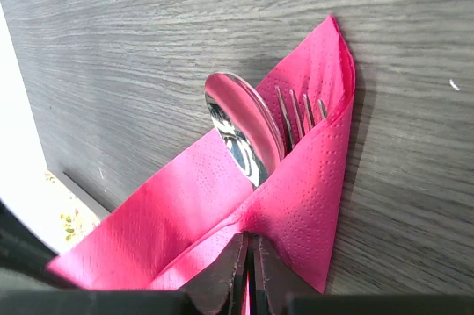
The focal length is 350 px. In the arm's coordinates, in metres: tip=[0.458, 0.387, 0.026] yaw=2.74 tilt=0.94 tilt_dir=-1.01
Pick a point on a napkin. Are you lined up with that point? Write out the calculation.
Napkin: at (176, 225)
Where the gripper would land if lowered straight down: (264, 238)
Gap right in the picture ≈ -0.043 m
Gap up in the picture ≈ -0.003 m
Picture right, in the arm's axes = (cos(yaw), sin(yaw)) = (cos(2.74), sin(2.74)) = (-0.920, 0.391)
Picture up, in the arm's axes = (-sin(yaw), cos(yaw)) = (-0.391, -0.920)
Move = gap right × picture right + gap up × picture up = -0.043 × (-0.920, 0.391) + (-0.003) × (-0.391, -0.920) = (0.041, -0.014) m
Target = tip + move = (0.458, 0.387) + (0.041, -0.014) = (0.499, 0.373) m
Distance to move = √(0.041² + (-0.014)²) = 0.043 m
Lined up (within 0.02 m)? 0.043 ≥ 0.02, so no
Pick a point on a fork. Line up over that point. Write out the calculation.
Fork: at (291, 141)
Where the gripper would land if lowered straight down: (264, 238)
Gap right in the picture ≈ 0.020 m
Gap up in the picture ≈ 0.049 m
Picture right, in the arm's axes = (cos(yaw), sin(yaw)) = (cos(2.74), sin(2.74)) = (-0.920, 0.391)
Picture up, in the arm's axes = (-sin(yaw), cos(yaw)) = (-0.391, -0.920)
Move = gap right × picture right + gap up × picture up = 0.020 × (-0.920, 0.391) + 0.049 × (-0.391, -0.920) = (-0.038, -0.037) m
Target = tip + move = (0.458, 0.387) + (-0.038, -0.037) = (0.420, 0.350) m
Distance to move = √((-0.038)² + (-0.037)²) = 0.053 m
Lined up before moving (within 0.02 m)? 0.053 ≥ 0.02, so no
